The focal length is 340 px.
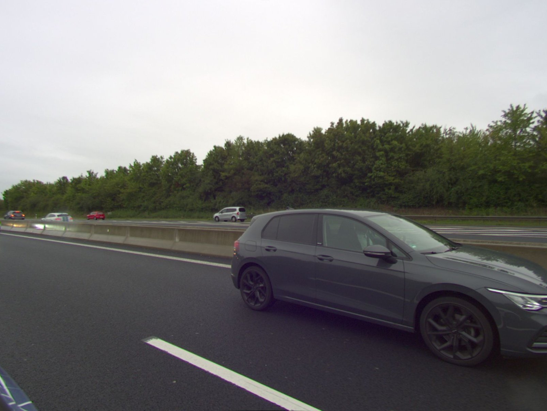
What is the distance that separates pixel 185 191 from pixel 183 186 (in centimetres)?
213

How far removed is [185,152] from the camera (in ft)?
207

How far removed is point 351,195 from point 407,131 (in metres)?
11.0

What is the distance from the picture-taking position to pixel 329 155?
44.9m

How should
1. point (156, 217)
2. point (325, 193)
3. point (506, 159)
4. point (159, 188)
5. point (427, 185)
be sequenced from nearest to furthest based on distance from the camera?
point (506, 159) → point (427, 185) → point (325, 193) → point (156, 217) → point (159, 188)

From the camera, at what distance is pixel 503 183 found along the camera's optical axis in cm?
3451

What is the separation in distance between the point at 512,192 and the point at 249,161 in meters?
34.4

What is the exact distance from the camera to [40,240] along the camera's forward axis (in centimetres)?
1824

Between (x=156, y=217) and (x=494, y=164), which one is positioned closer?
(x=494, y=164)

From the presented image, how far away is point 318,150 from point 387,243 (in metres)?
41.8

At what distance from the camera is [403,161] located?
133 feet

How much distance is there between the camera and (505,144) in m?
37.0

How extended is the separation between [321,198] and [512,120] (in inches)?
862

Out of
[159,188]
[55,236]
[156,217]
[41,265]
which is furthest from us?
[159,188]

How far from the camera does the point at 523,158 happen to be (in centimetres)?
3379

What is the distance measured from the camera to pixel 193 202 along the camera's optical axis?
57.2 meters

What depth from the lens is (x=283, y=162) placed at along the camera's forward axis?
49.4 meters

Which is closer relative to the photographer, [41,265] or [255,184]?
[41,265]

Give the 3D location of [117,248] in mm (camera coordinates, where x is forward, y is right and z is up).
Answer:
(13676, -6306, -1672)

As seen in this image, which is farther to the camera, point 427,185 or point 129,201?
point 129,201

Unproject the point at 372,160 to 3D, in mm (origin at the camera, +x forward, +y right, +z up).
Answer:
(41560, 12023, 5320)

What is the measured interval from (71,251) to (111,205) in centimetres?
6324

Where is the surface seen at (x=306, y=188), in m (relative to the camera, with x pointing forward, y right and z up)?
(45.74, 4.37, 2.26)
